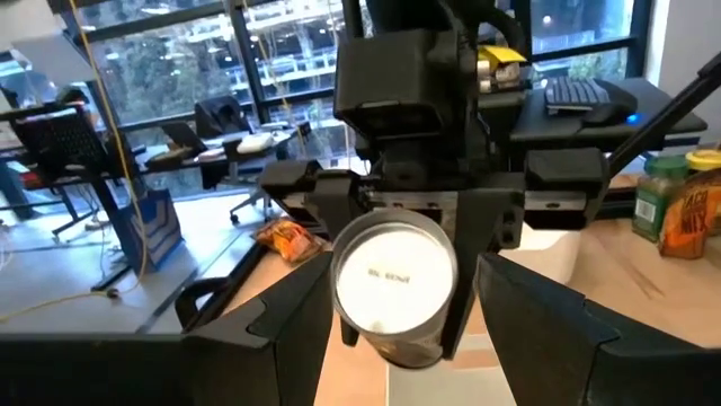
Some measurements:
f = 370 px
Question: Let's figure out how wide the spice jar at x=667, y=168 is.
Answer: I'd estimate 4.3 cm.

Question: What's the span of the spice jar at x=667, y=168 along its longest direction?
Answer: Roughly 11.1 cm.

